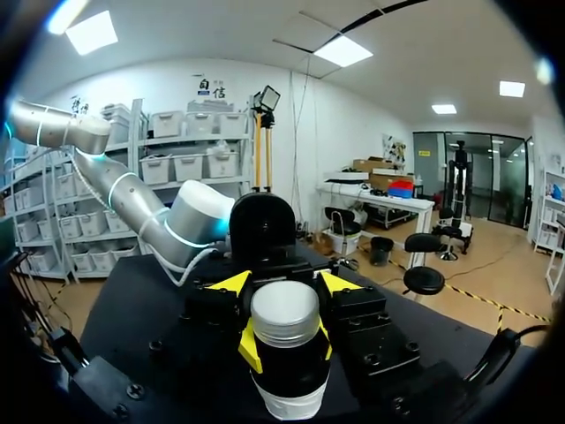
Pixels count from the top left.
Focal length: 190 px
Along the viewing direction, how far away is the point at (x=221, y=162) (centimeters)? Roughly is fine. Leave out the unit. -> 158
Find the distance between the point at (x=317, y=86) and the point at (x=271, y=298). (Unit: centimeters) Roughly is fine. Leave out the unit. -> 319
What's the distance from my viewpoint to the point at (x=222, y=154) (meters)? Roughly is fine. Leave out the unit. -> 1.52
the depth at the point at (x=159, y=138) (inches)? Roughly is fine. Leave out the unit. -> 51
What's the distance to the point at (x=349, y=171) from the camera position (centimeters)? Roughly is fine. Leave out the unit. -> 226
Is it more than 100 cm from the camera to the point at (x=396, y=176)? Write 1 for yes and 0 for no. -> 1
